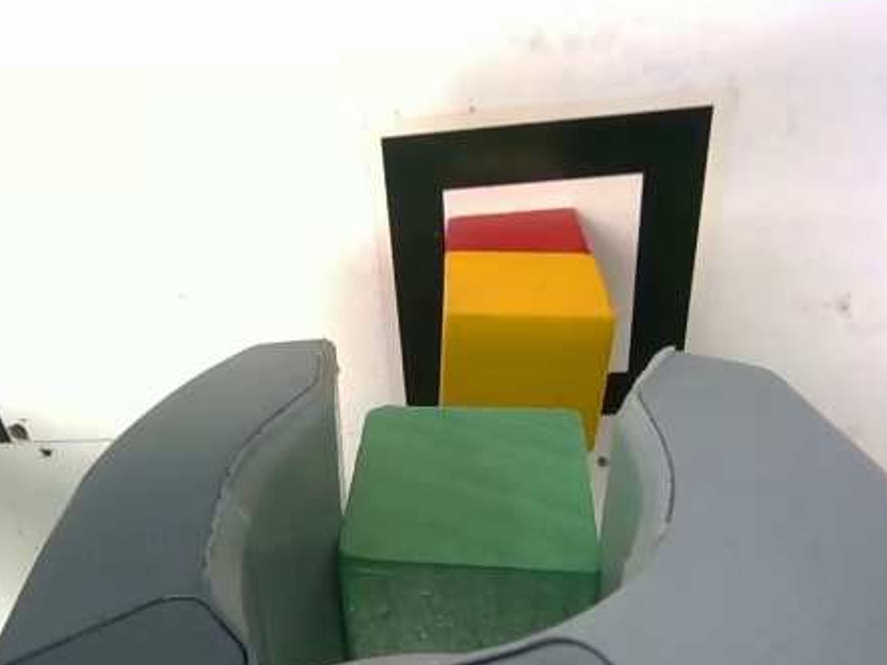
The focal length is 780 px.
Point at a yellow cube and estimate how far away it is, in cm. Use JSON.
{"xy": [527, 339], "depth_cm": 18.7}
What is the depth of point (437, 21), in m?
0.223
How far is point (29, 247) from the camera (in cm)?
27.9
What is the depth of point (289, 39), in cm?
23.0
